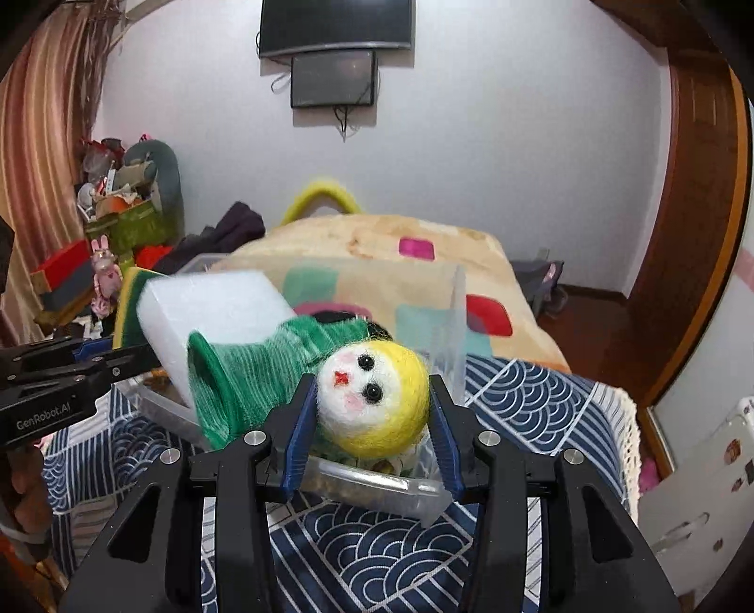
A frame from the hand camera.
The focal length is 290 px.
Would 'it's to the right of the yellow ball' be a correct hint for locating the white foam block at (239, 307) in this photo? no
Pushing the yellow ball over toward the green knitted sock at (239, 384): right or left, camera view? left
